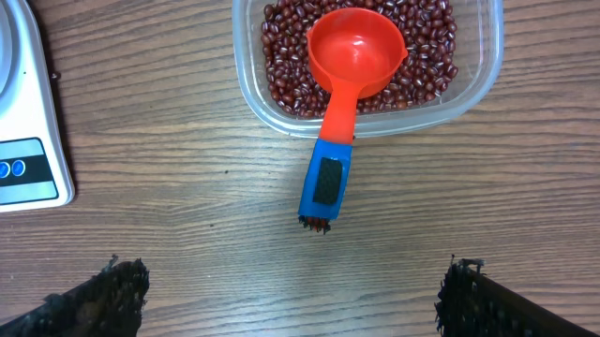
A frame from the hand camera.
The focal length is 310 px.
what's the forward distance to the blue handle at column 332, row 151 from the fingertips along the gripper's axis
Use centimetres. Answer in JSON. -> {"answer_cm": 9.3}
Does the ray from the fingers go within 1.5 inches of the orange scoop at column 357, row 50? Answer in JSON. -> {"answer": false}
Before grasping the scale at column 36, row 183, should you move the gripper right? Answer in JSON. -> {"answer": false}
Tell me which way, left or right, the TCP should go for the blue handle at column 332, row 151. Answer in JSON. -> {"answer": "right"}
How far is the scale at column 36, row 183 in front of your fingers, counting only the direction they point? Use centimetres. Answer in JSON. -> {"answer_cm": 16.0}
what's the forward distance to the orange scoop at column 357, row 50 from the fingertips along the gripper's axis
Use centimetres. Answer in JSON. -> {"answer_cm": 17.0}
